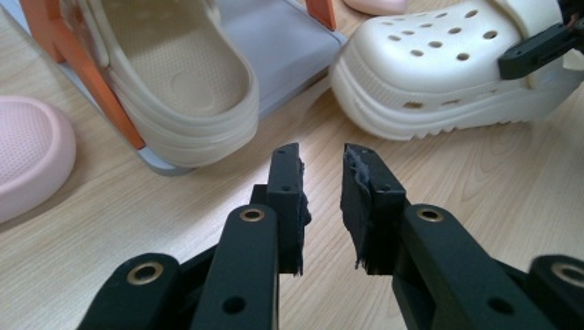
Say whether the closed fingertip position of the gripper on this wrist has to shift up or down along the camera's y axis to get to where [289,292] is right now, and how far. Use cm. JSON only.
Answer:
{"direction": "down", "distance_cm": 8.4}

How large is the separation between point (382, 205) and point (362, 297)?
0.16 m

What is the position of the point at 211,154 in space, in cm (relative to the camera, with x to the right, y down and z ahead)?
(-5.4, -0.7, 19.9)

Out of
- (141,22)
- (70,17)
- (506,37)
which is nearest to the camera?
(70,17)

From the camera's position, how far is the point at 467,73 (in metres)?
0.21

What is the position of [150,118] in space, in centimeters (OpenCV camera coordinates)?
(-8.7, -2.8, 18.3)

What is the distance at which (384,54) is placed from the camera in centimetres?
20.1

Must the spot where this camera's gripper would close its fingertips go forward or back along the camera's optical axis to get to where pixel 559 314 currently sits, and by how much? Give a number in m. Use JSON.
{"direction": "back", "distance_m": 0.058}

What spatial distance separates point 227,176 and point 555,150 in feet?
1.15

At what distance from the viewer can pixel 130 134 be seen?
0.21 meters

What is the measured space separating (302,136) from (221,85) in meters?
0.09

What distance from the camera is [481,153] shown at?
0.30 meters

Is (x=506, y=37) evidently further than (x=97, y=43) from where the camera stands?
Yes

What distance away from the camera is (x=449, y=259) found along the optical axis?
5.9cm

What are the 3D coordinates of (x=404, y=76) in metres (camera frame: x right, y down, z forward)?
(0.076, -0.060, 0.202)

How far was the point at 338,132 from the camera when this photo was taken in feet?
0.91

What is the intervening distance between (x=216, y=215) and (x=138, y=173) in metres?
0.07

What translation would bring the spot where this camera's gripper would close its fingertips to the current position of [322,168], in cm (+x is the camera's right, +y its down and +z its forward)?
(1.6, 0.1, 14.3)

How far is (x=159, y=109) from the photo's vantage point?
0.580ft

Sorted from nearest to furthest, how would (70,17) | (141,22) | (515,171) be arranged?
(70,17)
(141,22)
(515,171)

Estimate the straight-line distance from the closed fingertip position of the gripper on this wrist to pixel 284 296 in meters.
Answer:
0.12

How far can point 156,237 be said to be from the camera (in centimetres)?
20.2

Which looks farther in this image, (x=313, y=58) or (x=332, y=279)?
(x=313, y=58)

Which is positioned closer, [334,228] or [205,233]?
[205,233]

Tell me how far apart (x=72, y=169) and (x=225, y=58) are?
0.447ft

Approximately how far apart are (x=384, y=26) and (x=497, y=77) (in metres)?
0.10

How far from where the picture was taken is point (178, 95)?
0.21 m
